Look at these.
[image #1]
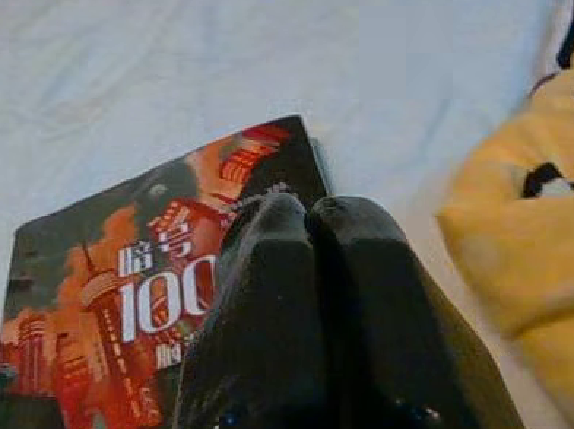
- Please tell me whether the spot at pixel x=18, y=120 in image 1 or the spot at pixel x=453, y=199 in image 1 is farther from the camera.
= spot at pixel x=18, y=120 in image 1
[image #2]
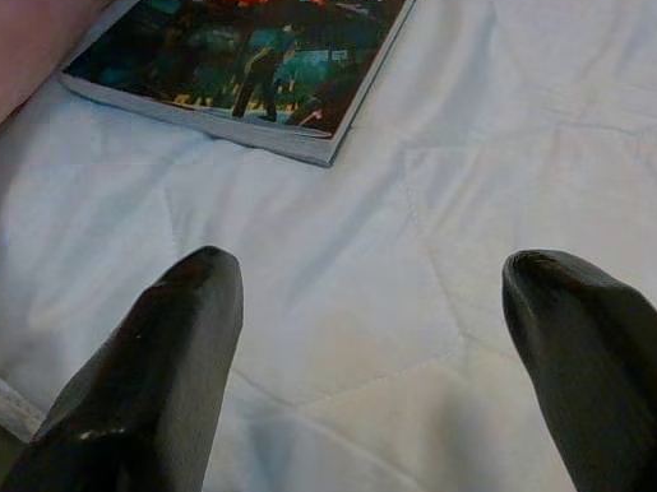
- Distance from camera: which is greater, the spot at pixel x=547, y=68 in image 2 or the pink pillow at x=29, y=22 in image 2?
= spot at pixel x=547, y=68 in image 2
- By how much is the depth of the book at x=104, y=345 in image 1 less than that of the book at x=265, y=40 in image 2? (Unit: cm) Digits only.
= 5.1
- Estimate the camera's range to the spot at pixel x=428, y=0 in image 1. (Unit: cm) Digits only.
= 30.1
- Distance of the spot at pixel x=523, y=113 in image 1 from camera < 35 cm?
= yes
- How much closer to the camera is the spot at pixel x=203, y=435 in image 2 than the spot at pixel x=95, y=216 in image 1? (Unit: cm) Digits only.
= 17.7
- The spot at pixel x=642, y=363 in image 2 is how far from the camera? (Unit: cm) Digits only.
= 6.4
